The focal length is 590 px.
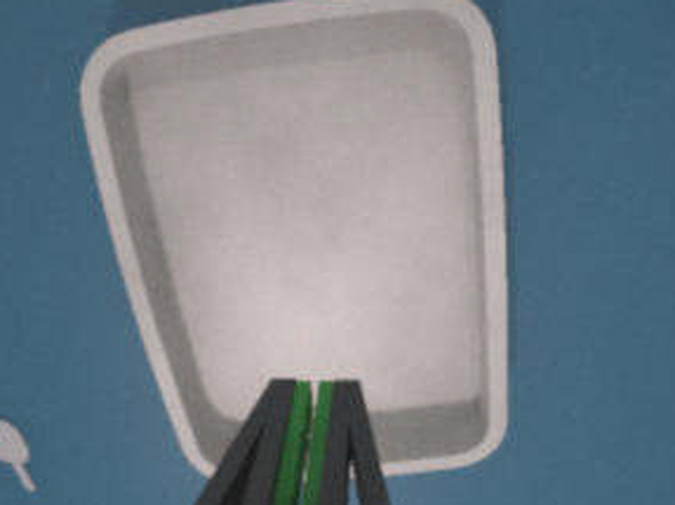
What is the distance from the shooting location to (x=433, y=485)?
0.23 meters

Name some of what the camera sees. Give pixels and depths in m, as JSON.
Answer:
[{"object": "tray", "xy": [313, 212], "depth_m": 0.187}, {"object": "key", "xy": [8, 445], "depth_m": 0.237}]

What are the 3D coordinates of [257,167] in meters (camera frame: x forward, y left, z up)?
(0.182, 0.025, 0.027)

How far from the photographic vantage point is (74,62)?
173mm

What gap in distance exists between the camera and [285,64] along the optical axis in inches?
6.66

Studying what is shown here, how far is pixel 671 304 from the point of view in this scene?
0.649 feet

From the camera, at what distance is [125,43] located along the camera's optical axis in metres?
0.15

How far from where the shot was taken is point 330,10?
0.14 m

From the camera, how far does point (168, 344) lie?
0.19 m

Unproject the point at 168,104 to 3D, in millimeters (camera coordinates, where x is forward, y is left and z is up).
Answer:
(175, 54, 46)

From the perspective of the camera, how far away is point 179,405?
197 mm
